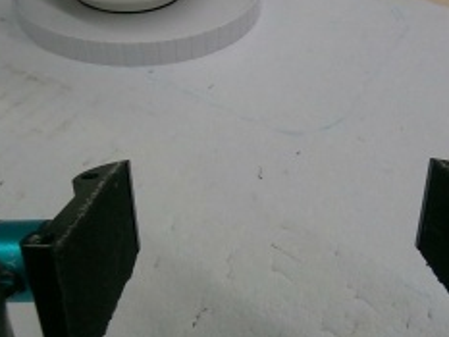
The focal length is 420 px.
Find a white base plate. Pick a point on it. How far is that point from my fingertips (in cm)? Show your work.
Where the fingertips would meet: pixel (277, 233), depth: about 11.2 cm
White base plate: pixel (174, 33), depth: about 24.8 cm
Ahead = object depth - fingertip depth = 24.8 - 11.2 = 13.6 cm
Right of the fingertips: about -5.0 cm
Down from the fingertips: about -11.1 cm
Straight-line distance = sqrt(ahead^2 + right^2 + down^2) = sqrt(13.6^2 + (-5.0)^2 + (-11.1)^2) = 18.3 cm
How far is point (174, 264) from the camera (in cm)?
16.4
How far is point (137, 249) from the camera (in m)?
0.118
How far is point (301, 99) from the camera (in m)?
0.234
